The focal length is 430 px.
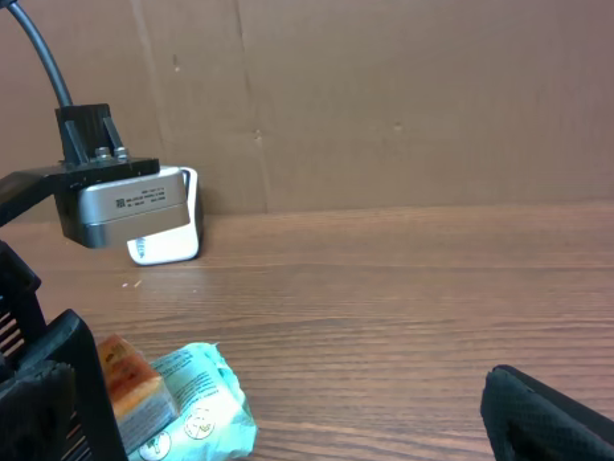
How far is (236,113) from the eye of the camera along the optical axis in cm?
59.8

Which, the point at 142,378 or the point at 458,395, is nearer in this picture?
the point at 142,378

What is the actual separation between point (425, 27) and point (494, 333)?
0.36 m

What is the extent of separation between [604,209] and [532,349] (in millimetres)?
301

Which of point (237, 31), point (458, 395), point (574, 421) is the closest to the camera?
point (574, 421)

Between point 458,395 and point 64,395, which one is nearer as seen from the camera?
point 64,395

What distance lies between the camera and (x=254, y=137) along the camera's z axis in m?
0.61

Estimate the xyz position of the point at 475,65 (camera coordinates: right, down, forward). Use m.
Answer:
(0.202, -0.199, 0.528)

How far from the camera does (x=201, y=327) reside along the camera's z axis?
41.4cm

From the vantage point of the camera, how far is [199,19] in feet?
1.81

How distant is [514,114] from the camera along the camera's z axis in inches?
21.47

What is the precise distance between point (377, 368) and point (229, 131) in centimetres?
40.2

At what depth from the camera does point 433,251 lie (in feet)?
1.65

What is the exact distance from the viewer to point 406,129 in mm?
572

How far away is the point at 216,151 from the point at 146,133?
113mm

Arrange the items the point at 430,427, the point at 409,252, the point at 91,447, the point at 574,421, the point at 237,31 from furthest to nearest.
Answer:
the point at 237,31 > the point at 409,252 > the point at 430,427 > the point at 91,447 > the point at 574,421

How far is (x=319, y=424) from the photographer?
304 mm

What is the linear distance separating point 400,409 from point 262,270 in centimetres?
23.8

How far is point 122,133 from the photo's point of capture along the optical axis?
0.64 meters

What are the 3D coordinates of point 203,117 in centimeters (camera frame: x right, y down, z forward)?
(-15.0, -16.3, 60.8)

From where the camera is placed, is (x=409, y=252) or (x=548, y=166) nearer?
(x=409, y=252)

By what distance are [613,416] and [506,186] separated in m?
0.35

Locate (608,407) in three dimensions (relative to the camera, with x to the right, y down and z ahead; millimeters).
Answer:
(200, 118, 298)
